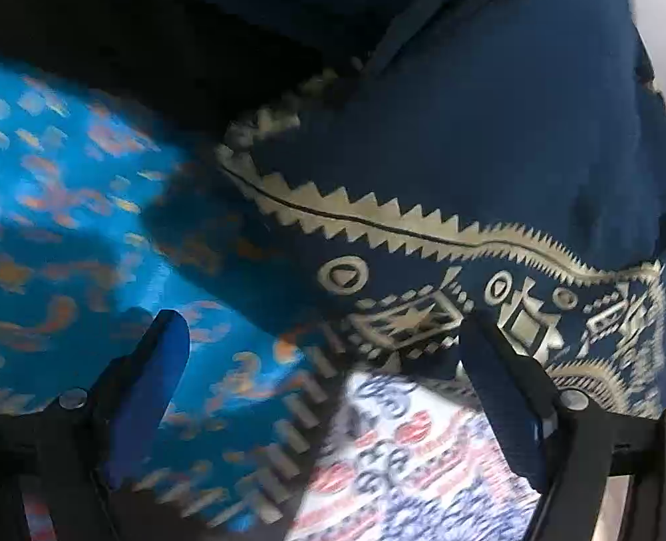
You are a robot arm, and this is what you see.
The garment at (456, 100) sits 8.6 cm from the camera.
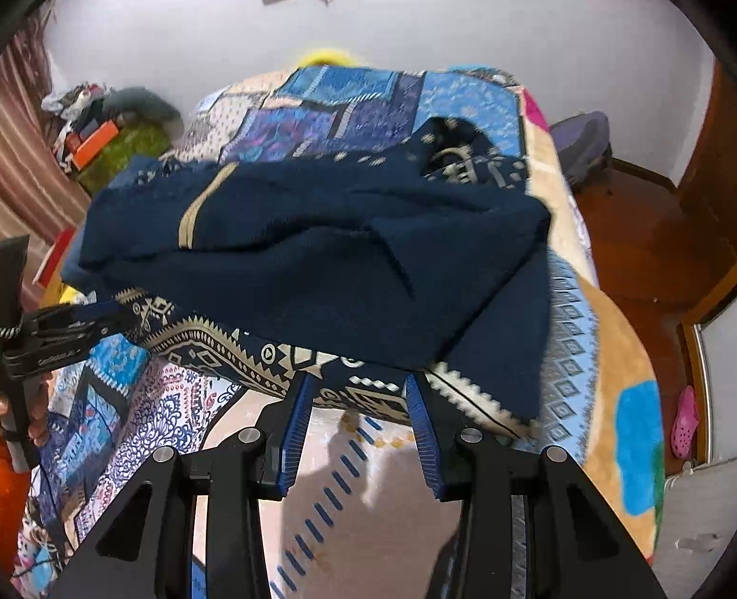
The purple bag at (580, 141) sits 82.0 cm from the camera.
